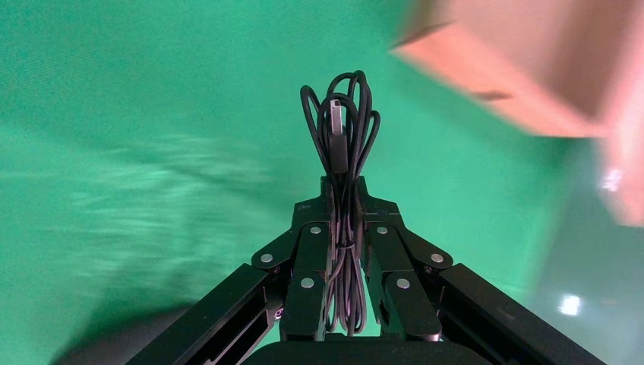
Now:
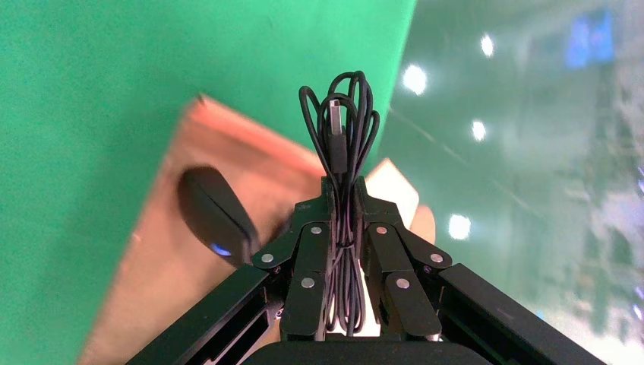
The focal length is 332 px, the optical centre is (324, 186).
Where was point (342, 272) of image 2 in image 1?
moved
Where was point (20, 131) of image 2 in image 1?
out of view
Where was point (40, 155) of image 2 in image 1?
out of view
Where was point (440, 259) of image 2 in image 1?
on the gripper
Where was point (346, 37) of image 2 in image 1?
out of view
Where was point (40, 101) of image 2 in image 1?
out of view
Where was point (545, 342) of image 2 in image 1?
on the gripper
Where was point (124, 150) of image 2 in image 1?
out of view
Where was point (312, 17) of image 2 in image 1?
out of view
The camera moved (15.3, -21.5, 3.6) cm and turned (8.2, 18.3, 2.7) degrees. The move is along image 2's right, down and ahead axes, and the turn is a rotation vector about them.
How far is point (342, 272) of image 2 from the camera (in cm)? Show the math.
Same point in image 1: it moved, so can't triangulate
Estimated depth ≈ 14.4 cm
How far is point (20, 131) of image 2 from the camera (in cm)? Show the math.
Same point in image 1: out of view, so can't triangulate
Estimated depth ≈ 22.6 cm
